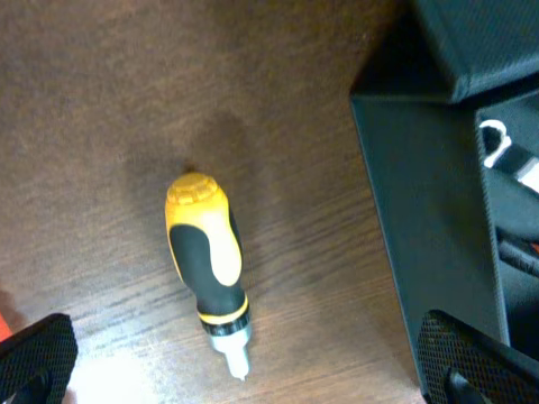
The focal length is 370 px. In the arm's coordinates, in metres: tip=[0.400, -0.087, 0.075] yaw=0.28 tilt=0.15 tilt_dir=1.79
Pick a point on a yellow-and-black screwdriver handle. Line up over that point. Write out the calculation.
Yellow-and-black screwdriver handle: pixel (204, 241)
Where the gripper would land: (246, 221)
Error right in the picture ~ -0.016 m
Error up in the picture ~ 0.002 m
Picture right, in the arm's axes = (cos(yaw), sin(yaw)) = (cos(0.28), sin(0.28)) = (0.961, 0.276)
Picture up, in the arm's axes = (-sin(yaw), cos(yaw)) = (-0.276, 0.961)
Move = error right * picture right + error up * picture up = -0.016 * (0.961, 0.276) + 0.002 * (-0.276, 0.961) = (-0.016, -0.002) m
New position = tip + move = (0.400, -0.087) + (-0.016, -0.002) = (0.384, -0.089) m
Distance to move = sqrt((-0.016)**2 + (-0.002)**2) = 0.016 m
Lined up before moving (within 0.02 m)? 0.016 < 0.02, so yes
